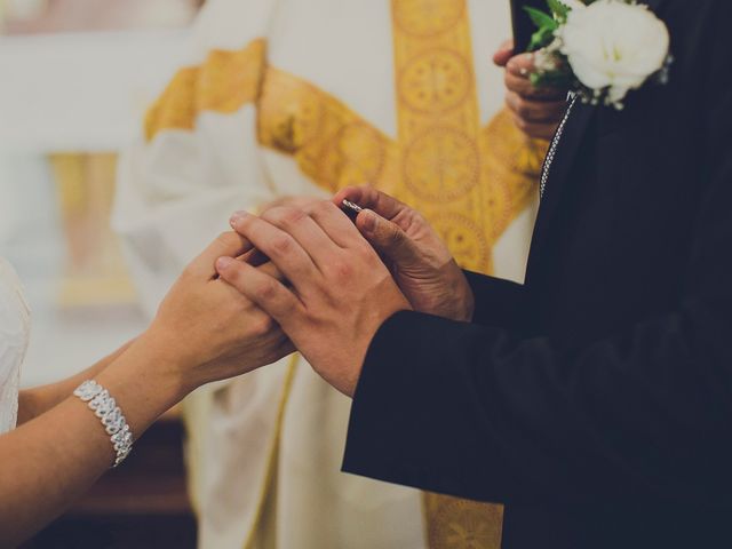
In this image, the depth of the silver chain at (554,149) is roughly 96 centimetres.
The white beaded bracelet at (108,418) is at a depth of 94 centimetres.
The distance from the camera to pixel (542,103) minus the distance to pixel (553,452) comes out to 35 centimetres.
The distance between the camera and pixel (698,445) comes out to 82 centimetres.
